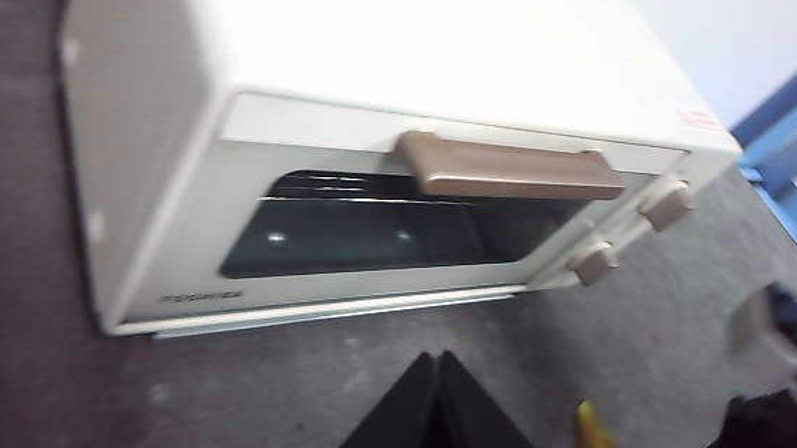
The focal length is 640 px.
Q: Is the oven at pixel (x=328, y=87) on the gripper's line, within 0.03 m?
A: No.
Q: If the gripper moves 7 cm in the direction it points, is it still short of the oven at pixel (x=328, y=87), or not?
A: Yes.
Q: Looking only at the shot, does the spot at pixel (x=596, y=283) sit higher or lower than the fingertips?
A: Higher.
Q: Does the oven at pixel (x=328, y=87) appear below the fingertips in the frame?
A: No.
